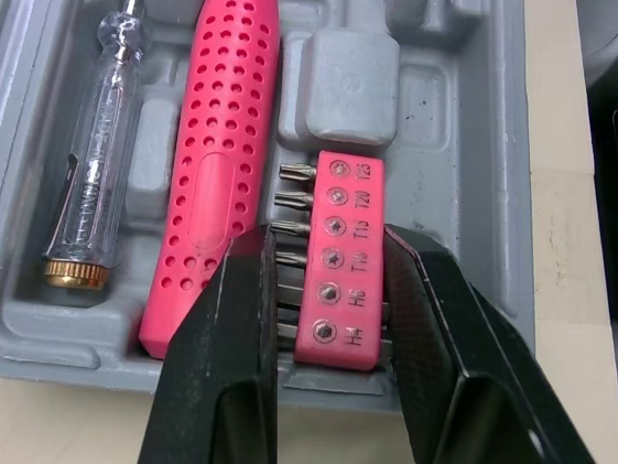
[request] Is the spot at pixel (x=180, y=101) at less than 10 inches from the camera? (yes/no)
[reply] yes
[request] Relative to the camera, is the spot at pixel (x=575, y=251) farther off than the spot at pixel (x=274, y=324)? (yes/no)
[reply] yes
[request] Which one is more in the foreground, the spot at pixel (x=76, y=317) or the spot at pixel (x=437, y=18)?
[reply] the spot at pixel (x=76, y=317)
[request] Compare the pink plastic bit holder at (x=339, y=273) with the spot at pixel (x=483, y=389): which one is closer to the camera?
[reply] the spot at pixel (x=483, y=389)
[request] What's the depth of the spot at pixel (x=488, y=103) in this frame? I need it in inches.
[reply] roughly 4.3 inches
